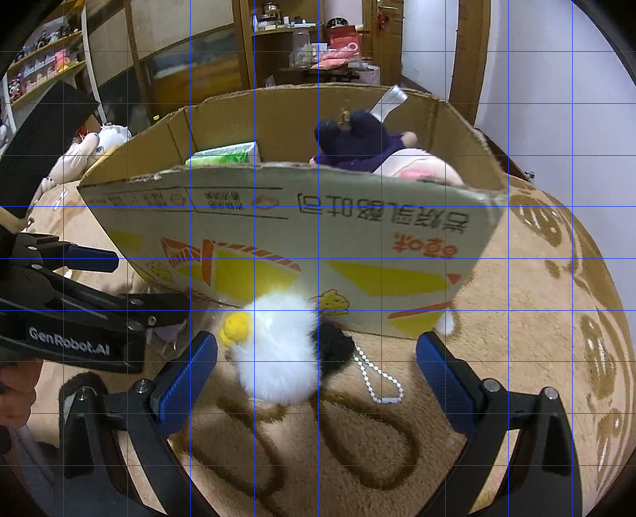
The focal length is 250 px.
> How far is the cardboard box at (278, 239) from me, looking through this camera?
10 cm
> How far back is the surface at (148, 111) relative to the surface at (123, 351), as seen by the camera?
94 cm
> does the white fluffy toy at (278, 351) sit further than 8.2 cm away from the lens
yes
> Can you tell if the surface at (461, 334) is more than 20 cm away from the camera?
no
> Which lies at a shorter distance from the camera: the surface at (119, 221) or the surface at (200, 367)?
the surface at (200, 367)
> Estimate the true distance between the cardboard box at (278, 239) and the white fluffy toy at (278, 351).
5 cm
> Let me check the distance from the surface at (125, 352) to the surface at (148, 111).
166 cm
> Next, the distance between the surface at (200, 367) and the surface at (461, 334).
15 cm
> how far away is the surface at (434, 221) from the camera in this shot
7 cm
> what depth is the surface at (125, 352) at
7 cm
